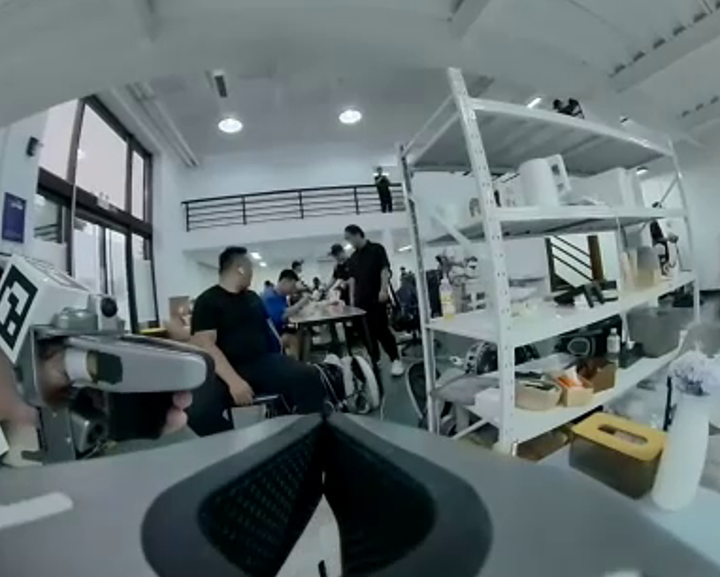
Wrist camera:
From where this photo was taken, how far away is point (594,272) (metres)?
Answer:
Close to 4.220 m.
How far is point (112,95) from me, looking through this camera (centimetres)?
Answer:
308.5 cm or so.
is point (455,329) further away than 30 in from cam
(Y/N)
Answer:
Y
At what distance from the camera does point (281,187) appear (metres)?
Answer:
The camera is 6.827 m from point (281,187).
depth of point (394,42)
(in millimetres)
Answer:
It's roughly 1418 mm from the lens.
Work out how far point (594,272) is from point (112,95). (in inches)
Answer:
Best guess: 340.2 in.
